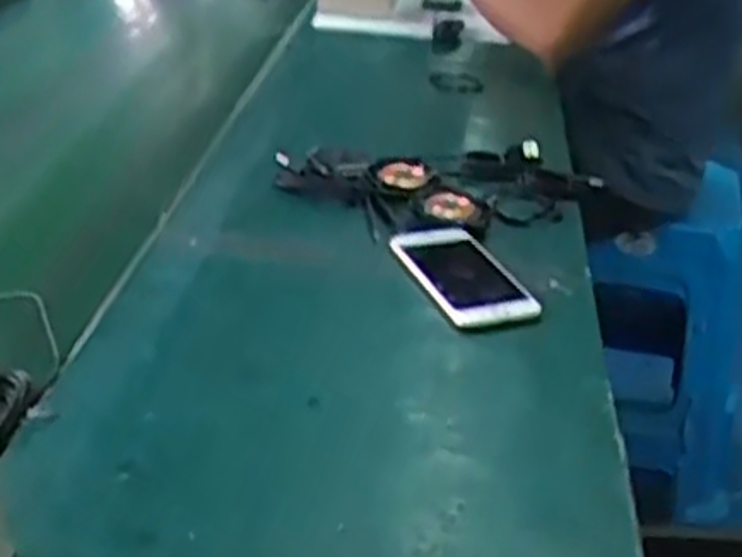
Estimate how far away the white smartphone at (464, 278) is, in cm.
76.3
